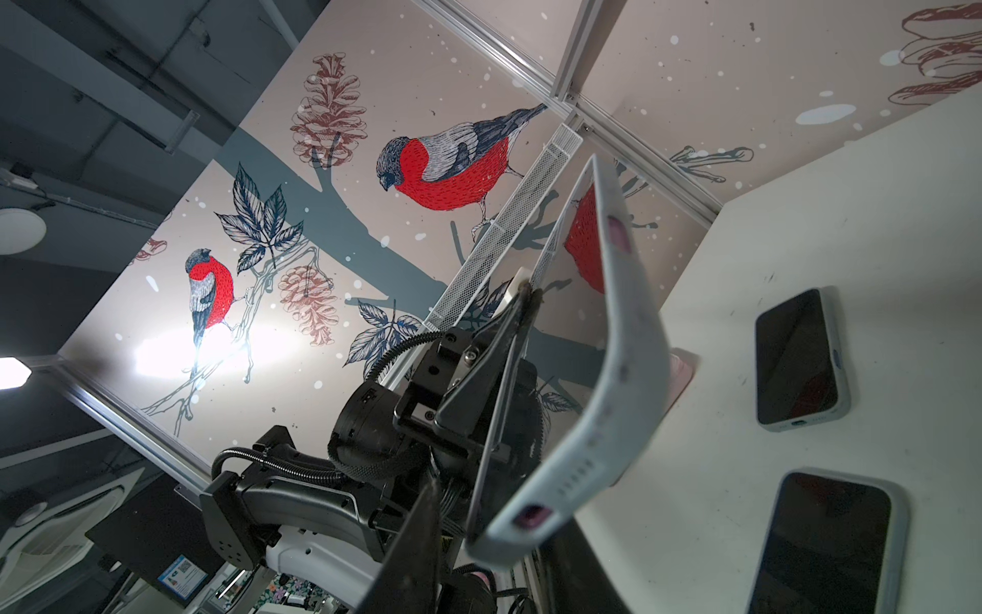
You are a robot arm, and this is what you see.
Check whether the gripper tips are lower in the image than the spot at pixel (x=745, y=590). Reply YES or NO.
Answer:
NO.
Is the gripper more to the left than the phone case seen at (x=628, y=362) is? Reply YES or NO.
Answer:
YES
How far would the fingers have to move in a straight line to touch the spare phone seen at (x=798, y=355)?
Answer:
0.394 m.
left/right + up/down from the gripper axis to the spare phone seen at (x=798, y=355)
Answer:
Right by 0.305 m, down by 0.108 m.
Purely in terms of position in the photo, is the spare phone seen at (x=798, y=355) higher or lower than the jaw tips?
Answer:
Higher.
